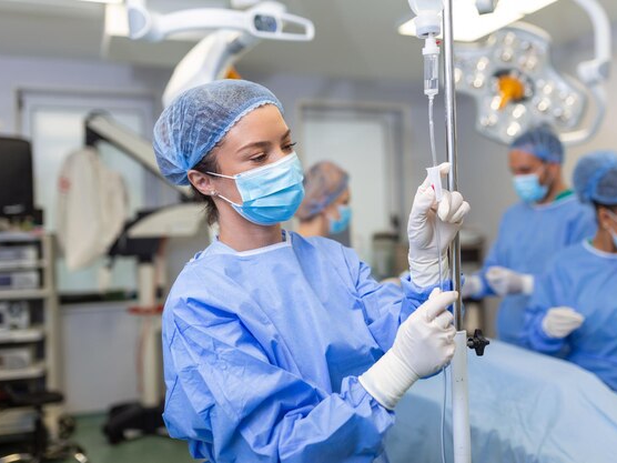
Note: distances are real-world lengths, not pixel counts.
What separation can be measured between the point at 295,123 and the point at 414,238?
2.69 metres

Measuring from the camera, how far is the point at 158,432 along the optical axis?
3.35 m

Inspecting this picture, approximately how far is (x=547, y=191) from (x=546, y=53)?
632mm

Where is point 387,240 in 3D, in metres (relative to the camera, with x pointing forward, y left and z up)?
(3.39, -0.45, -0.05)

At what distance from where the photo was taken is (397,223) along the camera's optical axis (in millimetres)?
3596

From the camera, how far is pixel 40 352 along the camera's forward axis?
11.8 feet

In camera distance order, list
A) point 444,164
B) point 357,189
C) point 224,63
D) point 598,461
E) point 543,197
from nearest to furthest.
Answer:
point 444,164, point 598,461, point 224,63, point 543,197, point 357,189

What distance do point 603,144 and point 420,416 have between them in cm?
217

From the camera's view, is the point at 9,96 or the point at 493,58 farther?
the point at 9,96

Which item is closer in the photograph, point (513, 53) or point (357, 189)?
point (513, 53)

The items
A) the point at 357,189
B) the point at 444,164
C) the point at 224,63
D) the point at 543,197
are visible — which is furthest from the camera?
the point at 357,189

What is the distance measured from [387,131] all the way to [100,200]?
181cm

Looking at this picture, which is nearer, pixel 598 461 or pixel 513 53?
pixel 598 461

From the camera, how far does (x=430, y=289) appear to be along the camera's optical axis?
1.07 metres

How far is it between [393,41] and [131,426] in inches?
96.8

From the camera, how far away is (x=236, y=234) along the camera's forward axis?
1.15 m

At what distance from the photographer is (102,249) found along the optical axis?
363cm

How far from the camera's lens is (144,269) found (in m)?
3.43

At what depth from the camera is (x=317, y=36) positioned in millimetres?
2910

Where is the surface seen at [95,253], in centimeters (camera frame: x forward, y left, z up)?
(362, 128, -13)

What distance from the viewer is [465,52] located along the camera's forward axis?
7.42ft

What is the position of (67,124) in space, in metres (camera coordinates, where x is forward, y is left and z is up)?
(3.95, 1.59, 0.70)

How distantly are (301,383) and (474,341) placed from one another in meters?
0.32
